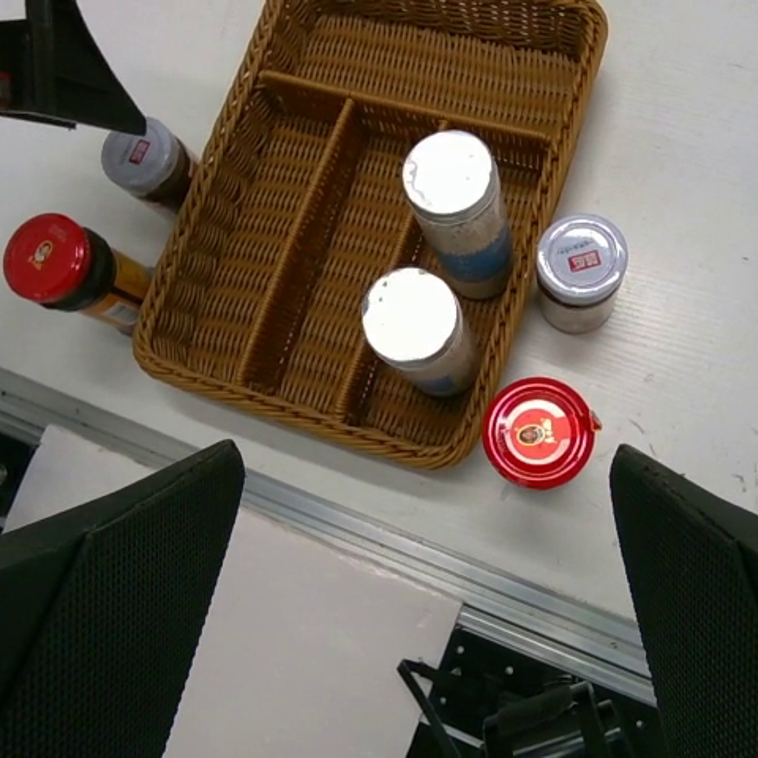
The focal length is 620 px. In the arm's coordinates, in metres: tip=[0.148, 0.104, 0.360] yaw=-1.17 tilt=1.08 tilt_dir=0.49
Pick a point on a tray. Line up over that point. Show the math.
Tray: at (326, 190)
Spot straight below the gripper: (515, 488)
Offset right in the image ≈ -0.151 m
Offset up in the image ≈ 0.243 m
Image right, in the arm's axes = (cos(yaw), sin(yaw)) = (cos(-1.17), sin(-1.17)) = (0.390, -0.921)
Image up, in the arm's axes = (-sin(yaw), cos(yaw)) = (0.921, 0.390)
Move = offset right × image right + offset up × image up = -0.151 × (0.390, -0.921) + 0.243 × (0.921, 0.390) = (0.165, 0.234) m
Goal = tip + move = (0.148, 0.104) + (0.165, 0.234) = (0.313, 0.338) m
Distance to move = √(0.165² + 0.234²) = 0.286 m
Lined up before the move (within 0.02 m)? 0.286 ≥ 0.02, so no
